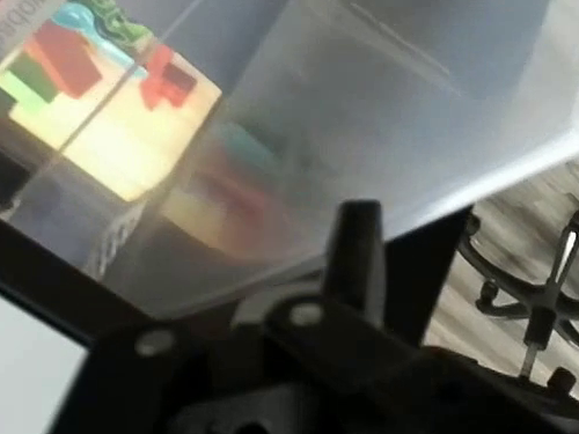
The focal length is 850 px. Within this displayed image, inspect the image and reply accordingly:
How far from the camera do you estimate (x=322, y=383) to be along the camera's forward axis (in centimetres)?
10.5

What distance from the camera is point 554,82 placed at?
234 mm

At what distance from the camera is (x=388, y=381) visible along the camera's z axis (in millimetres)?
96

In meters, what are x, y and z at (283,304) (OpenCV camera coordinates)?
(0.000, 0.012, 0.120)

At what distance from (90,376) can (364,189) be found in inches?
8.39

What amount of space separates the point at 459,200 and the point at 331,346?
0.498 feet

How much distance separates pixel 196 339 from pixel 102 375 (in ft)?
0.040

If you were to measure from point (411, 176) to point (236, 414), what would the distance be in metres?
0.181

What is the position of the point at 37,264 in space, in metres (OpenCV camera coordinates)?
(-0.075, 0.014, 0.282)

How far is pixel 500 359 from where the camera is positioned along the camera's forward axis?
2.844 m

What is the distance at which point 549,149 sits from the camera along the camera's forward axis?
0.218 meters

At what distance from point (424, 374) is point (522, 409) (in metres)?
0.012

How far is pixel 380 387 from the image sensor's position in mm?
94

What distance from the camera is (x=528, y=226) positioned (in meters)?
2.349

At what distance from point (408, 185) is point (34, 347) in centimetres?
12.4

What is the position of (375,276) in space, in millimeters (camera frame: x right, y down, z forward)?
(14, 9, 138)

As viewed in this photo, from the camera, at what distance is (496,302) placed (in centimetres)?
261.0

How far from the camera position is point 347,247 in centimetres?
13.8
